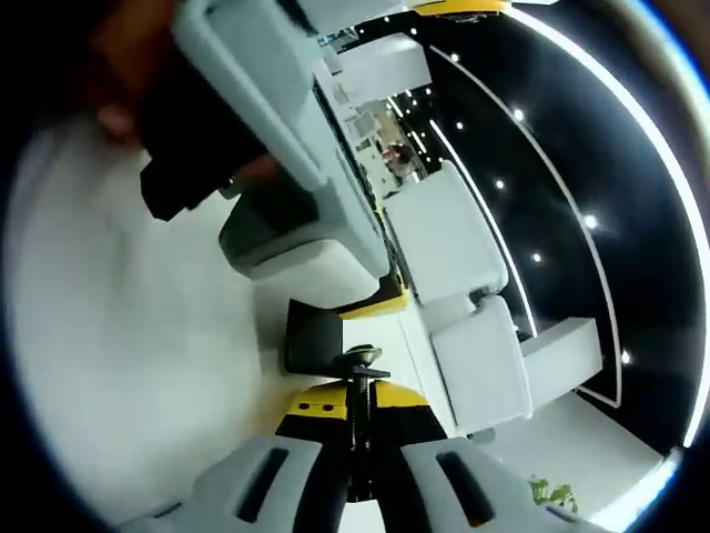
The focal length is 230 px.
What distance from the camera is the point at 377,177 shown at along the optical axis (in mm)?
2580

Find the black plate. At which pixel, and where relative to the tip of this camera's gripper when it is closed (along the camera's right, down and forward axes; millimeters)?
(316,338), offset (-37, -20, -15)

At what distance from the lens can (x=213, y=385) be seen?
65 mm

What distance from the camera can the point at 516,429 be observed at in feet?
7.825

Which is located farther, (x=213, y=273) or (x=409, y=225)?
(x=409, y=225)

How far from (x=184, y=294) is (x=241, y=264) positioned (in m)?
0.057

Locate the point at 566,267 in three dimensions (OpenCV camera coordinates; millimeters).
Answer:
(2951, -8, 2529)

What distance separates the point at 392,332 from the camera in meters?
0.312

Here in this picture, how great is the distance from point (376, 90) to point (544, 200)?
3539 millimetres

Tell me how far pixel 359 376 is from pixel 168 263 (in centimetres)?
9.5

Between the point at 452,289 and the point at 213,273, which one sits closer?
the point at 213,273

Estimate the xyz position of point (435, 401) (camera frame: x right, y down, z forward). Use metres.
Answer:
(0.140, 0.272, 0.407)

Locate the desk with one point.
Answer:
(101, 368)

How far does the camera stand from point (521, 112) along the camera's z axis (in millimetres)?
2044

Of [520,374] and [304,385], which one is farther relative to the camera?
[520,374]

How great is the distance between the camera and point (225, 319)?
0.085 metres

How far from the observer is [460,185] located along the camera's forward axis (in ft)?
2.095

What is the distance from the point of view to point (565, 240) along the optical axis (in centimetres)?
241.5

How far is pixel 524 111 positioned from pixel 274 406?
3.499 metres
